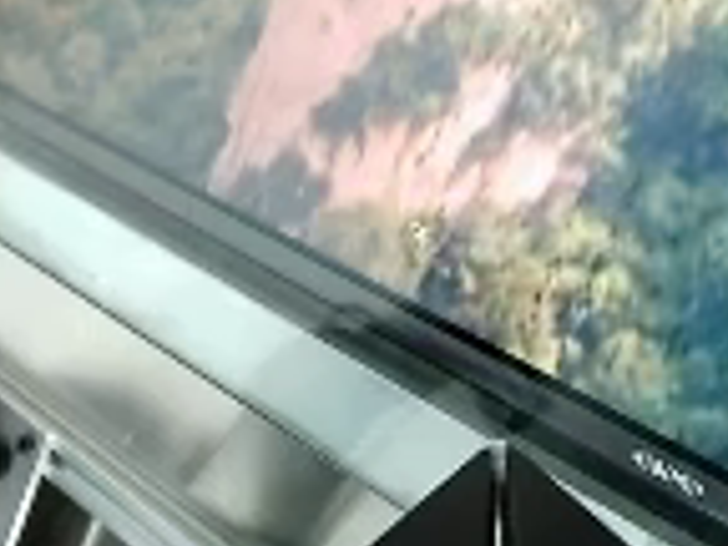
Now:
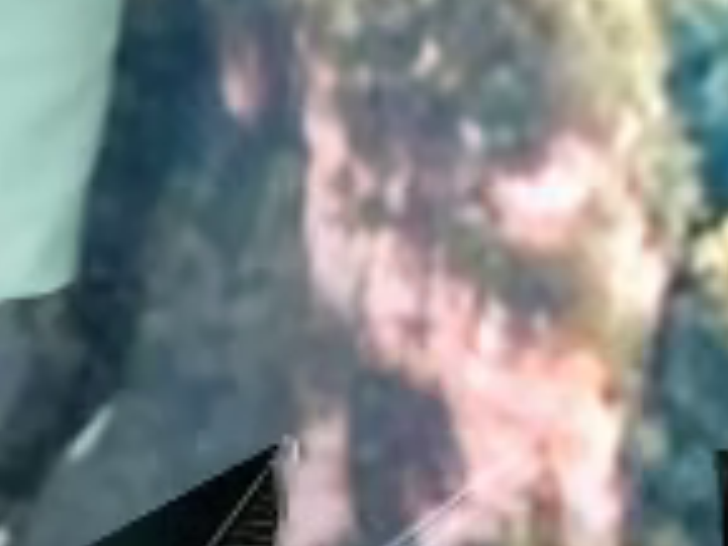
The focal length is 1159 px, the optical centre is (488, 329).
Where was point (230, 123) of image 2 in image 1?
out of view
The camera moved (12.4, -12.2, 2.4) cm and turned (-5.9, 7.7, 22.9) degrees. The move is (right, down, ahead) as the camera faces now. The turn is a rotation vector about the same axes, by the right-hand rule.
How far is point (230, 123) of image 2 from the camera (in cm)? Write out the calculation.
In image 1: out of view, so can't triangulate
Estimated depth ≈ 28.8 cm
